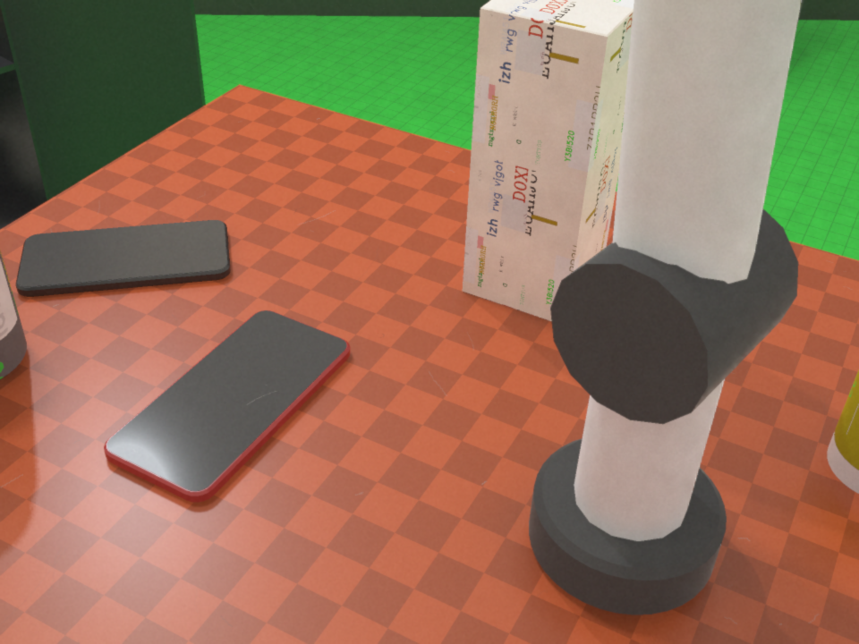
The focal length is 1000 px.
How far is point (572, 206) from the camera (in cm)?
61.4
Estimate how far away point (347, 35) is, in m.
3.38
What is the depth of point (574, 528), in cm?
48.8
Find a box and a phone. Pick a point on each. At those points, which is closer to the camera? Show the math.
Box: pixel (543, 144), depth ~ 60.0 cm
Phone: pixel (123, 258), depth ~ 70.2 cm
Depths: 60.0 < 70.2
Answer: box
